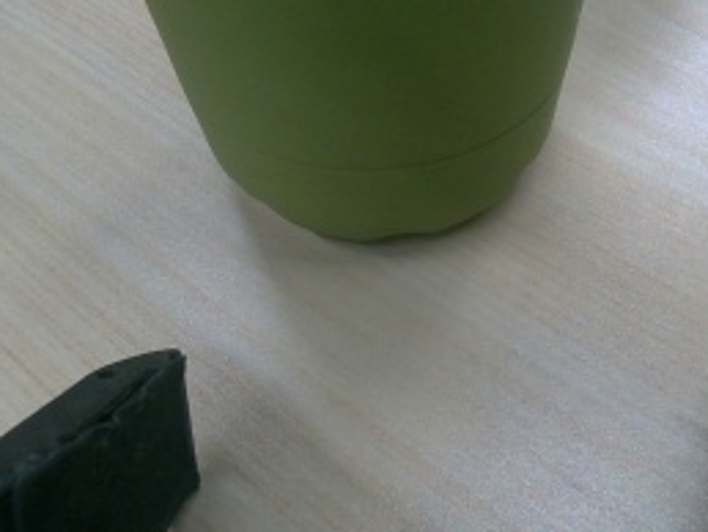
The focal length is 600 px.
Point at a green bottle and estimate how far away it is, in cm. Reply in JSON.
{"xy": [366, 111], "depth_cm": 8.2}
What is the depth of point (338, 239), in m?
0.118
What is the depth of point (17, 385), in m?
0.105
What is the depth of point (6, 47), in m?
0.144
